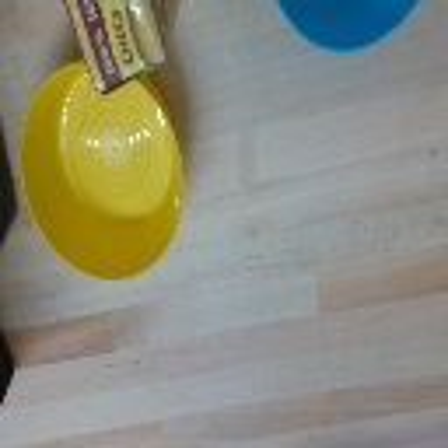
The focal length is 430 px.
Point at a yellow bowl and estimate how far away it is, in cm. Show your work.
Position in the image: (103, 166)
Opposite edges: (22, 171), (180, 171)
Apparent size = 180 - 22 = 158 px
Physical size ≈ 12.4 cm
Depth = focal length × physical size / apparent size = 430 × 12.4 / 158 = 33.7 cm
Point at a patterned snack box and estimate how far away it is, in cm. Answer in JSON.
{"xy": [120, 36], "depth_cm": 21.8}
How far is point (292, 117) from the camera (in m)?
0.343
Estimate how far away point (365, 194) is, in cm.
36.7
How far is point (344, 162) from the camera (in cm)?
35.7
